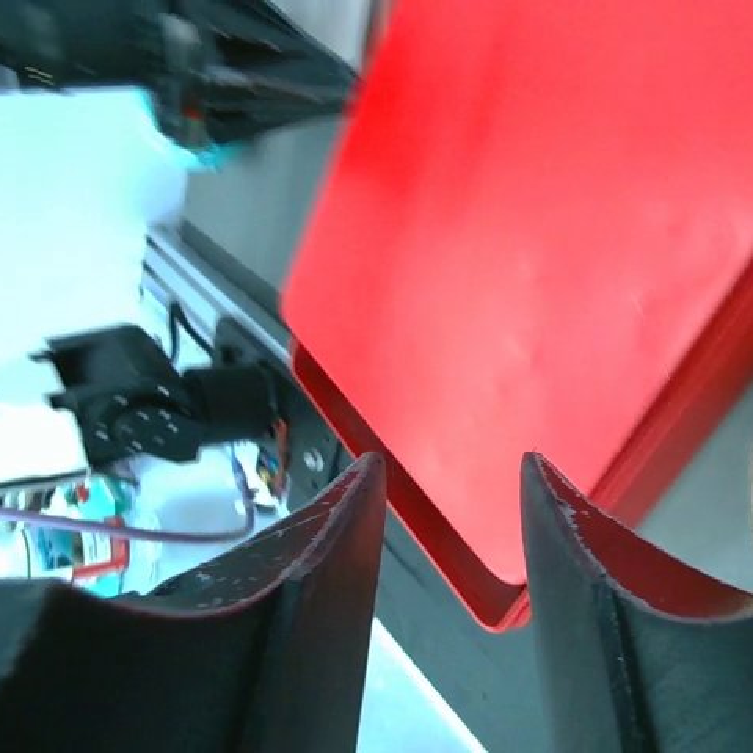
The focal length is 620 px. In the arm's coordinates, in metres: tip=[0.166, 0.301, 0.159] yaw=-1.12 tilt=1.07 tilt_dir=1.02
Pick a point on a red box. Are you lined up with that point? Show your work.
Red box: at (584, 204)
Where the gripper would land, going straight down: (609, 439)
Gap right in the image ≈ -0.009 m
Gap up in the image ≈ 0.076 m
Image right, in the arm's axes = (cos(yaw), sin(yaw)) = (cos(-1.12), sin(-1.12)) = (0.436, -0.900)
Image up, in the arm's axes = (-sin(yaw), cos(yaw)) = (0.900, 0.436)
Move = gap right × image right + gap up × image up = -0.009 × (0.436, -0.900) + 0.076 × (0.900, 0.436) = (0.064, 0.041) m
Goal = tip + move = (0.166, 0.301) + (0.064, 0.041) = (0.230, 0.342) m
Distance to move = √(0.064² + 0.041²) = 0.076 m
Lined up (within 0.02 m)? 0.076 ≥ 0.02, so no
